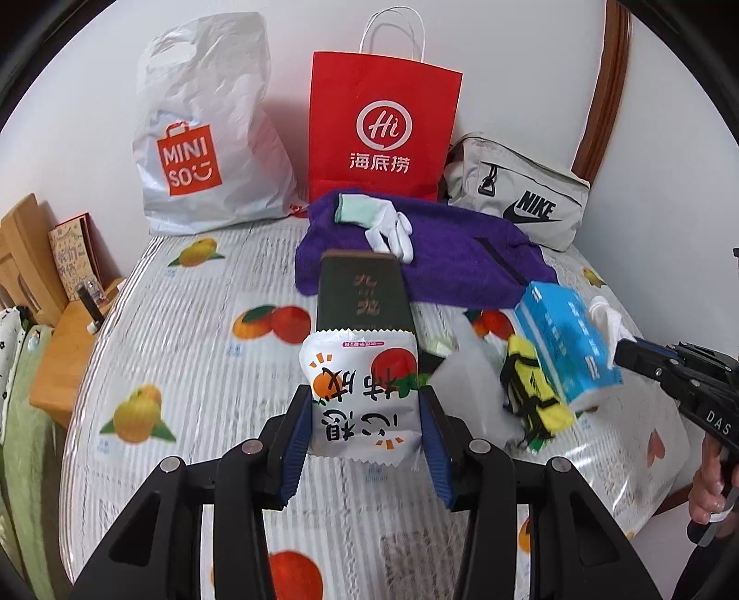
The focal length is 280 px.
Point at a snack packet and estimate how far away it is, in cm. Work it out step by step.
Position in the image: (363, 375)
Endpoints: (357, 330), (363, 461)
Size in the image = sqrt((363 - 357)^2 + (461 - 330)^2) = 131 px
Physical size: about 5.6 cm
Distance = focal length * physical size / size in the image = 280 * 5.6 / 131 = 12.0 cm
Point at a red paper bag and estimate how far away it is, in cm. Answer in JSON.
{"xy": [381, 119], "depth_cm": 34.7}
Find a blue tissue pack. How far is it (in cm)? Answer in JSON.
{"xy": [550, 311], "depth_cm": 27.3}
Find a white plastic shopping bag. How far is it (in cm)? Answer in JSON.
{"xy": [214, 165], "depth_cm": 28.3}
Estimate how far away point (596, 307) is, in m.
0.15
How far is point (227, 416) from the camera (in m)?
0.21
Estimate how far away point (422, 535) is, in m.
0.17
